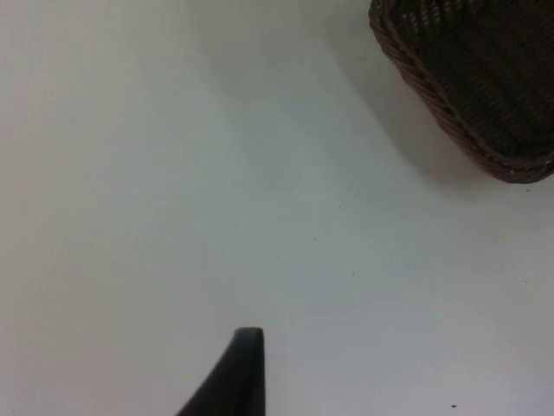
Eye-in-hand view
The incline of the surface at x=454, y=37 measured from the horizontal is 1°.
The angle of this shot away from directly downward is 22°.
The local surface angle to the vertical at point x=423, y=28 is 31°.
